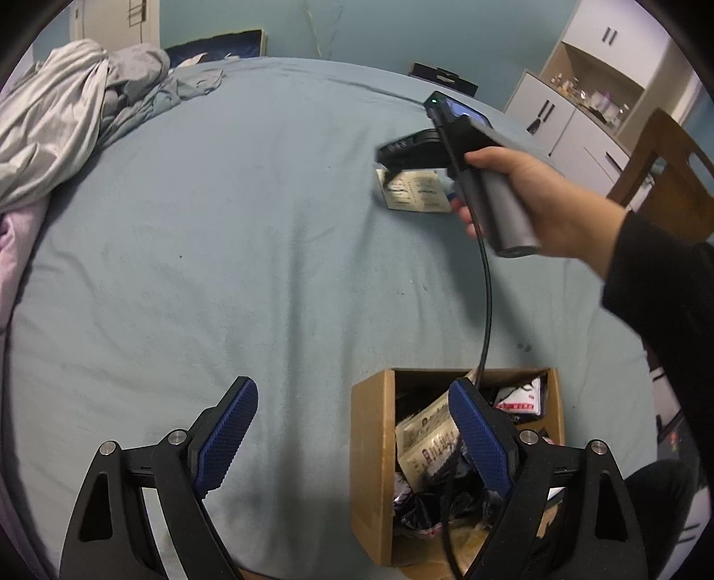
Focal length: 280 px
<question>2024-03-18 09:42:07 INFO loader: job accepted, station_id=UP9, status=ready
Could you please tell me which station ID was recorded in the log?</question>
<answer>UP9</answer>
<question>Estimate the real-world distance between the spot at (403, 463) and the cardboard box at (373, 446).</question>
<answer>3.6 centimetres.</answer>
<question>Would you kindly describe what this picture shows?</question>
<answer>A hand holds a black and grey handheld device with a cable above a bed covered in a blue-grey sheet, with an open cardboard box of packets near the gripper's jaws.</answer>
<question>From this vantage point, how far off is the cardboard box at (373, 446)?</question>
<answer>15.3 centimetres.</answer>
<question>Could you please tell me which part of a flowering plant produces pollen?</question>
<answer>Pollen is produced by the anthers, which are part of the stamens.</answer>
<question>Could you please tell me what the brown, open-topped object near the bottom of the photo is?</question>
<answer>It is a cardboard box.</answer>
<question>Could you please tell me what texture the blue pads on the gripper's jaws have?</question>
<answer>Fine ridges</answer>
